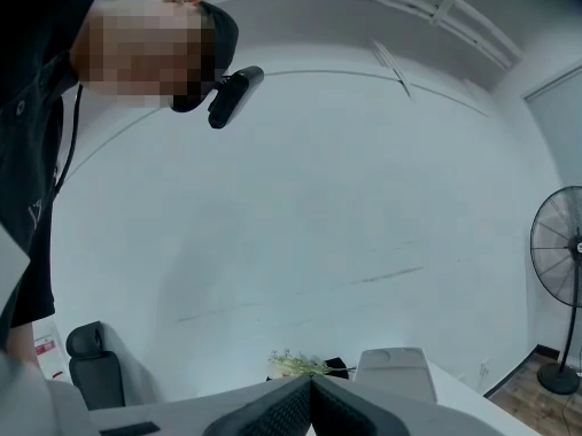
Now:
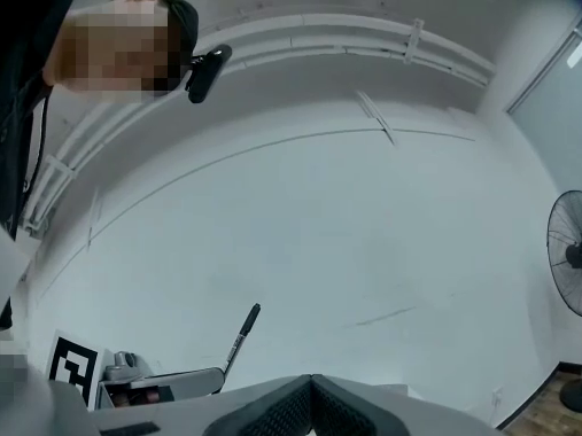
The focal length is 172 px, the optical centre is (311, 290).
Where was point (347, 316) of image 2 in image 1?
[353, 270]
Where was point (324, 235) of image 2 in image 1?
[331, 175]
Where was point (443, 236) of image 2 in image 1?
[454, 198]
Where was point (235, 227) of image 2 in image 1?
[221, 159]
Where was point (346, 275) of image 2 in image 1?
[354, 223]
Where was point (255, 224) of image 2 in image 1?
[246, 156]
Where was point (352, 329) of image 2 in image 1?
[358, 286]
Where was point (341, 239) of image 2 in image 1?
[350, 181]
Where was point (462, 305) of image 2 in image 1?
[466, 272]
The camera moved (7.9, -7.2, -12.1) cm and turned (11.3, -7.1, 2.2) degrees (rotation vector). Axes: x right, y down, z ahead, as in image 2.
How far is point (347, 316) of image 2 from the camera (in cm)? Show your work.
Same point in image 1: (353, 270)
Lens distortion: small
With the camera's turn undone = (353, 270) rotated by (-11.3, 7.1, -2.2) degrees = (376, 302)
Disparity in x = 376 − 347 = 29 px
Pixels from centre = 376 − 311 = 65 px
Depth = (focal length × move right − pixels from centre × move ahead) ÷ disparity = (172 × 7.9 − 65 × (-12.1)) ÷ 29 = (1358.8 − (-786.5)) ÷ 29 = 2145.3 ÷ 29 = 74.0 cm
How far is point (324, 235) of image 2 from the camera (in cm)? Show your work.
Same point in image 1: (331, 175)
Lens distortion: too large to triangulate
Depth by eye ≈ 76.9 cm
